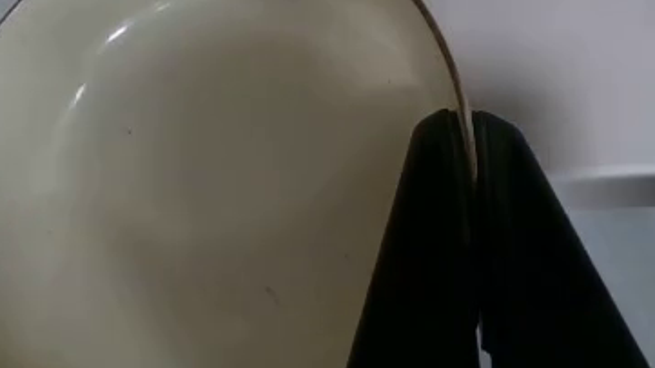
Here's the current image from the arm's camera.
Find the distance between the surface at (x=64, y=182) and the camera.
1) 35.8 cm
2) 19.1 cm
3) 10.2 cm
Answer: 2
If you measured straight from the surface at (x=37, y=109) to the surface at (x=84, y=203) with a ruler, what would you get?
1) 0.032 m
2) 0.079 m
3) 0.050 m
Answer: 1
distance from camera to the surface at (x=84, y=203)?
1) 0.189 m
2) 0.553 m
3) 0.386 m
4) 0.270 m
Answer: 1
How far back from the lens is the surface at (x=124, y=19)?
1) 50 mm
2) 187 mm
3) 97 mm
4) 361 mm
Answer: 2
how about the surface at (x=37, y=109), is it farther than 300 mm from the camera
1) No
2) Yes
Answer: 1
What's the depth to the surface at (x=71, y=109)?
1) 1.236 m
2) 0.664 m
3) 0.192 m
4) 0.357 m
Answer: 3
